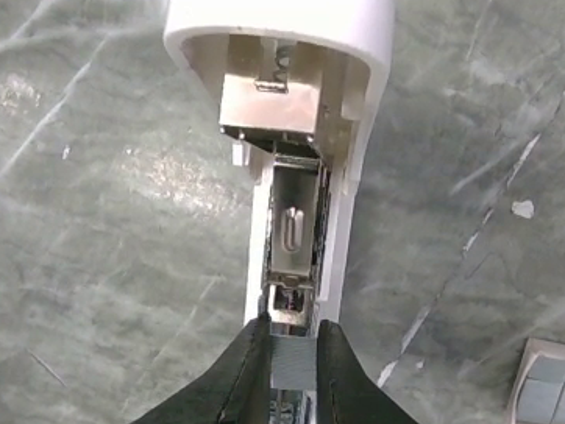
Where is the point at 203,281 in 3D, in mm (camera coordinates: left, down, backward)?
(26, 23, -203)

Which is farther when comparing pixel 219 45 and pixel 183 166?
pixel 183 166

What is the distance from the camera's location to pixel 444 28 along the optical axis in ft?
0.578

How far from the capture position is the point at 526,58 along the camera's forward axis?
17.6 cm

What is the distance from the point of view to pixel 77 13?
18.7 centimetres

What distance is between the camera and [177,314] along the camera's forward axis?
20.7 cm

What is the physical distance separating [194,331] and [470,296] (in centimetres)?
9.2

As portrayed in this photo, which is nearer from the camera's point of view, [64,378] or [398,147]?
[398,147]

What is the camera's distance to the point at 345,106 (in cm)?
10.0

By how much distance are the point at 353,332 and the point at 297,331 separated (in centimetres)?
4.9

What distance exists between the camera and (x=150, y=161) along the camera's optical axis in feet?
0.640

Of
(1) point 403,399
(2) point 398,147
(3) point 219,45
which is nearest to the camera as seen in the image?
(3) point 219,45

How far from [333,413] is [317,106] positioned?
44 mm

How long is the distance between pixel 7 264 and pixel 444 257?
0.144 meters

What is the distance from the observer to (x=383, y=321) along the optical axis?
199mm

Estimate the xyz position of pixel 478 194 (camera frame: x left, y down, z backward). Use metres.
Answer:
(-0.060, -0.005, -0.186)

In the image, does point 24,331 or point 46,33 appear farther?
point 24,331

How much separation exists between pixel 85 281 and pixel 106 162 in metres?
0.041

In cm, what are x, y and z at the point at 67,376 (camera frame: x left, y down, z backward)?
(7.6, 5.8, -21.7)

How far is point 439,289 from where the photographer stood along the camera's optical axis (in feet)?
0.639

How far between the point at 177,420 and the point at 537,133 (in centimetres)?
14.1

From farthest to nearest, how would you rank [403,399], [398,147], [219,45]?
[403,399] > [398,147] > [219,45]

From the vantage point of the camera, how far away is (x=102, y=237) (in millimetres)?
203
